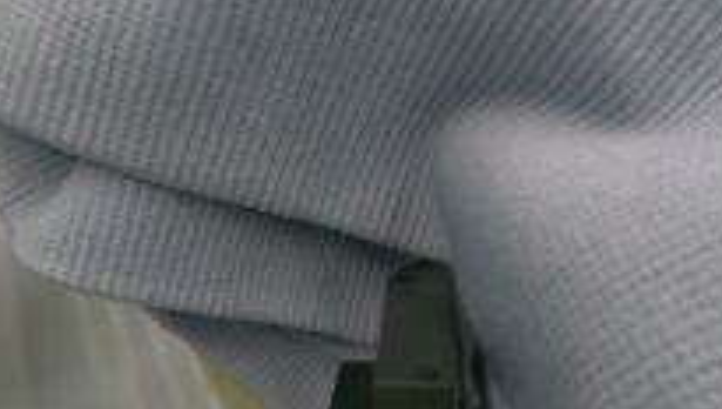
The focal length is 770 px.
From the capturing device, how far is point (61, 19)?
0.100m

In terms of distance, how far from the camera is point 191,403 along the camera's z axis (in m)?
0.232

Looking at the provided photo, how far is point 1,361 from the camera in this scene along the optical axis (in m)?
0.245

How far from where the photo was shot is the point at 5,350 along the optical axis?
0.248 meters

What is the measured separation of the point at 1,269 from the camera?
0.273m

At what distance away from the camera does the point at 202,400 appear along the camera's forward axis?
232mm

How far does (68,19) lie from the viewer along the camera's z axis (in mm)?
100
